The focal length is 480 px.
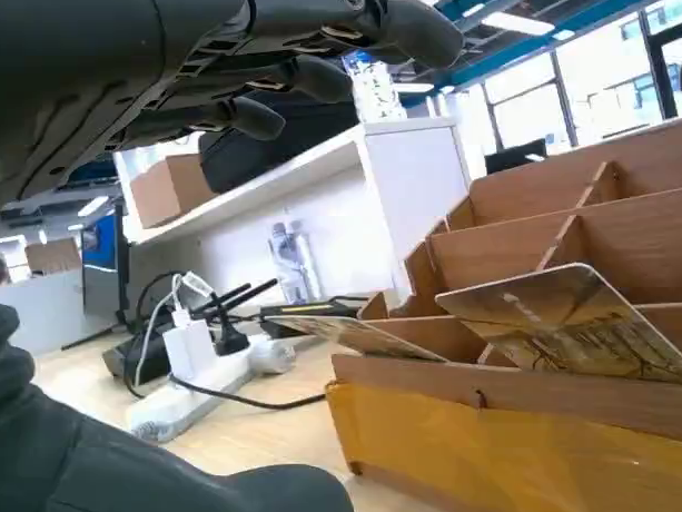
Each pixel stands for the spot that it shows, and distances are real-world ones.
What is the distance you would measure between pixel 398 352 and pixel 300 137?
546 mm

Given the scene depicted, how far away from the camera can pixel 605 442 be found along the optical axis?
5.58 inches

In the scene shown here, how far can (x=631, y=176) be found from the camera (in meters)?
0.243

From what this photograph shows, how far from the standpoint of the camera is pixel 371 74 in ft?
2.094

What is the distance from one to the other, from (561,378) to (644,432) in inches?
1.01

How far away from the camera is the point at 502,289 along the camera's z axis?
12.9 cm

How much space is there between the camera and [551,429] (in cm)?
15.6

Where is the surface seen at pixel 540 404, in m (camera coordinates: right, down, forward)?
(0.066, 0.049, 0.157)

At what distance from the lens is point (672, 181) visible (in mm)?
229

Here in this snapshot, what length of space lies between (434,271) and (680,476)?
0.613 ft

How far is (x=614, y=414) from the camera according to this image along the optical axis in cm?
13.8

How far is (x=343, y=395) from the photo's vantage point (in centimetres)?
24.4

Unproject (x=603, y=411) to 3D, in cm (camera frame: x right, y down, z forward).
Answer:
(7.8, 4.6, 14.0)

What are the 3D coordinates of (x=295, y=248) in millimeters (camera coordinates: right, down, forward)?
(-94, -15, 990)

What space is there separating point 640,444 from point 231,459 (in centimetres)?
25.5

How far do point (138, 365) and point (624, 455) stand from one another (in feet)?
1.658

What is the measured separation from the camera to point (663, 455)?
12.9 cm

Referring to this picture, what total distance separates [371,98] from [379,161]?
114 millimetres
